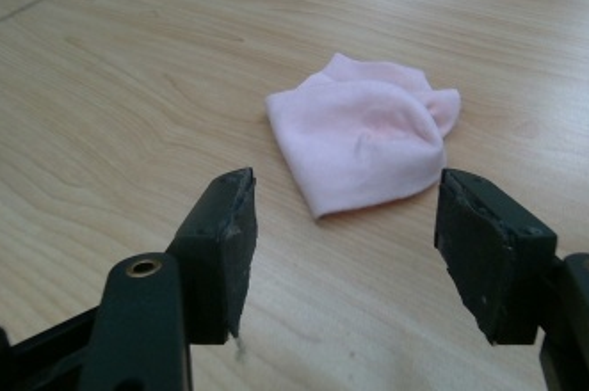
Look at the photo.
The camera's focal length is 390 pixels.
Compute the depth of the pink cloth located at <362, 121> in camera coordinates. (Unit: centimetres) The pink cloth located at <362, 121> sits about 20.2 cm away.
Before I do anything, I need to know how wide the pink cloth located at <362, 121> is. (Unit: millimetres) Looks like 95 mm.
